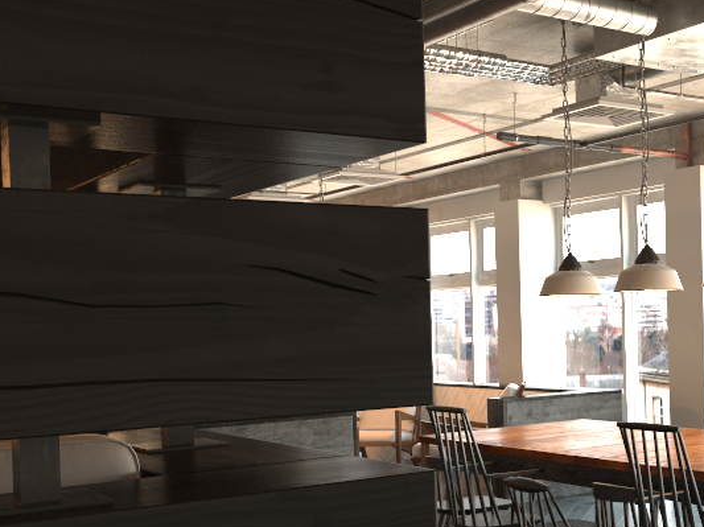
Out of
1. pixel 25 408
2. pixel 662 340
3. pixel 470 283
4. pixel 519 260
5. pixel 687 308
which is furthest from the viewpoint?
pixel 470 283

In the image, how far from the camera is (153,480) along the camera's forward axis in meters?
1.74

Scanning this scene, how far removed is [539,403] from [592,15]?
4134mm

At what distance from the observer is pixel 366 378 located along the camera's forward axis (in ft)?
5.28

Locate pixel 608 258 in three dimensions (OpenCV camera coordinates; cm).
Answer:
(246, -7, 1070)

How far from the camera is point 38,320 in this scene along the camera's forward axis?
1.45m

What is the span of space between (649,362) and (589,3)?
561 centimetres

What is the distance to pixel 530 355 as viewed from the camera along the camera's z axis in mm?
11198

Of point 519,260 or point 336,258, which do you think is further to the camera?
point 519,260

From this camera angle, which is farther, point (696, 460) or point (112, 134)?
point (696, 460)

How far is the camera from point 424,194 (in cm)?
1312

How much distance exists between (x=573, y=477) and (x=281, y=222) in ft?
12.5

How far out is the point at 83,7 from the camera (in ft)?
4.89

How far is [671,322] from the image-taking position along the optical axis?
354 inches

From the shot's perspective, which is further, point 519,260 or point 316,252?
point 519,260

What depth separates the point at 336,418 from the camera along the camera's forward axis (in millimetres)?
7908

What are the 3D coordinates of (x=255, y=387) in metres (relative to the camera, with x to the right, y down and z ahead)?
(-0.12, 0.17, 1.54)

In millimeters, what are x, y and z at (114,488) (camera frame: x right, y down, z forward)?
(-314, 315, 1679)

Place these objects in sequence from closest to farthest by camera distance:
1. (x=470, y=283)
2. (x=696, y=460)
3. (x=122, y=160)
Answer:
(x=122, y=160)
(x=696, y=460)
(x=470, y=283)

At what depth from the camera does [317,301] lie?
62.5 inches

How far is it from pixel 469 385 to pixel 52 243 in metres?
9.47

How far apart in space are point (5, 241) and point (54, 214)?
6 centimetres

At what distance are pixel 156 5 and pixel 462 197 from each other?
11441mm
